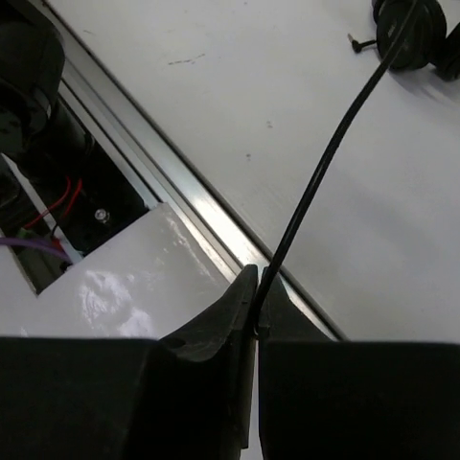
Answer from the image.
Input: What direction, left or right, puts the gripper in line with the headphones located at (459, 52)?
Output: Confirmed: right.
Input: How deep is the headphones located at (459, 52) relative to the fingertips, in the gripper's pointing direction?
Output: I'd say 26.1 cm.
